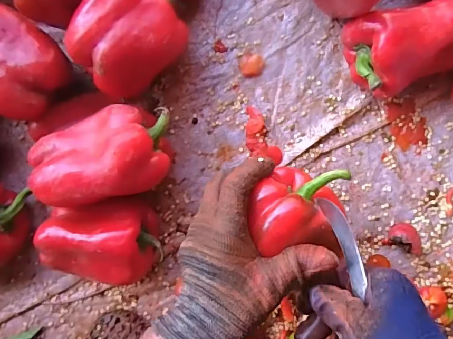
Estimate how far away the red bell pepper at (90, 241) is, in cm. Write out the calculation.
Endpoints: (33, 243), (160, 243)
True size ≈ 13.0 cm
Size in pixels = 160 − 33 = 127 px
Focal length ≈ 400 px
Depth = focal length × true size / size in pixels = 400 × 13.0 / 127 = 40.9 cm
